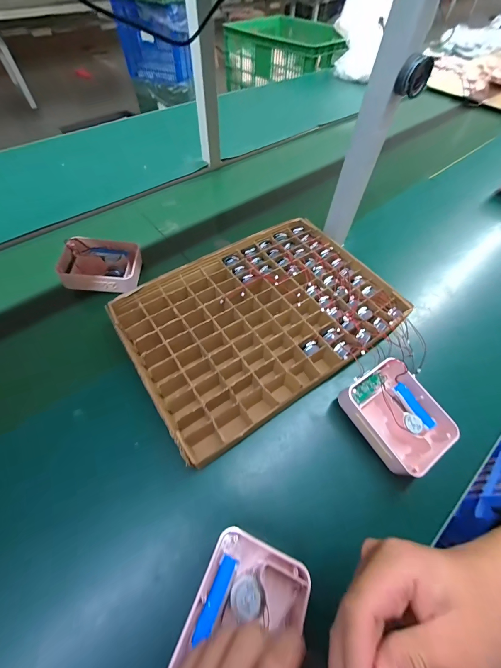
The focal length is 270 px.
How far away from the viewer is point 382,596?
0.521 ft

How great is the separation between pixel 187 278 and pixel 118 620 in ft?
1.922

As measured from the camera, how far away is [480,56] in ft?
4.593

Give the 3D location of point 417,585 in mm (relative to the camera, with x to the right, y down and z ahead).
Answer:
(103, 155, 164)

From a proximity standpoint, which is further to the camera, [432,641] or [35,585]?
[35,585]

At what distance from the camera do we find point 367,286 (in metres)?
0.466

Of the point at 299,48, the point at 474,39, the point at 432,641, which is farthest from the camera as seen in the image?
the point at 474,39

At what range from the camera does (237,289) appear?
44.6 centimetres

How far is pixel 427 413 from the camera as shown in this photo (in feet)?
1.181

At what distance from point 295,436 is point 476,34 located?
7.678 ft

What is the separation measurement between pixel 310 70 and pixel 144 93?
1.568 metres

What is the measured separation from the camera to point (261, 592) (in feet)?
0.835

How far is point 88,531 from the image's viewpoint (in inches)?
19.07

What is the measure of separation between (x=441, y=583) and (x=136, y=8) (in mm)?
2967

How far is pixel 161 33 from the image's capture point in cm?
185.6

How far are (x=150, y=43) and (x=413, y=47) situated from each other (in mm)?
2546

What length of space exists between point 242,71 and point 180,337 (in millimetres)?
1842

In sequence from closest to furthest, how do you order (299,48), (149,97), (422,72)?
(422,72) → (299,48) → (149,97)

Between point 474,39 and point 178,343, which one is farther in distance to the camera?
point 474,39

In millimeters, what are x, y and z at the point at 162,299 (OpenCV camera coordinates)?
(-142, -56, 429)

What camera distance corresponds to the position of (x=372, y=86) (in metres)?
0.361

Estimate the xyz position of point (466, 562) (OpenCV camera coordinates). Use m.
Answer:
(0.145, 0.154, 0.179)

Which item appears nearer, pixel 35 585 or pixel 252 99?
pixel 35 585
